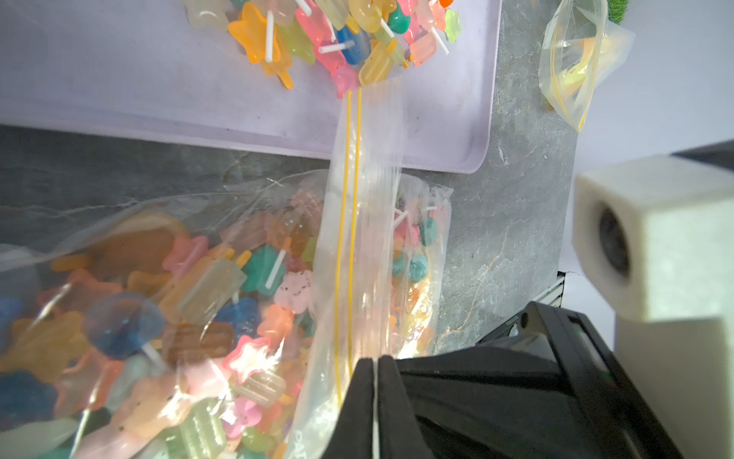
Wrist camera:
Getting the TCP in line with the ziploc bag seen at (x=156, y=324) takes 80 millimetres to the left and 14 millimetres up.
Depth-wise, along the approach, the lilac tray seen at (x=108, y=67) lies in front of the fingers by 45 millimetres.
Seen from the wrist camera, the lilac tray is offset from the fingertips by 95 millimetres to the left.
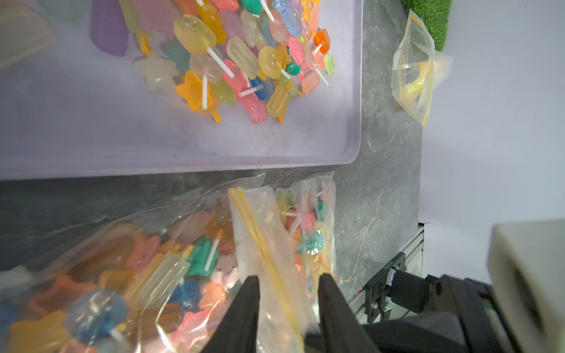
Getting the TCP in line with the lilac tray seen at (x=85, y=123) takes 100 millimetres to the left and 65 millimetres up.
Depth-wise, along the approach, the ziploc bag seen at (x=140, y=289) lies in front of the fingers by 6 millimetres.
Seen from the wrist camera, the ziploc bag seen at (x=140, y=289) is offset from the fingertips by 77 millimetres to the left.
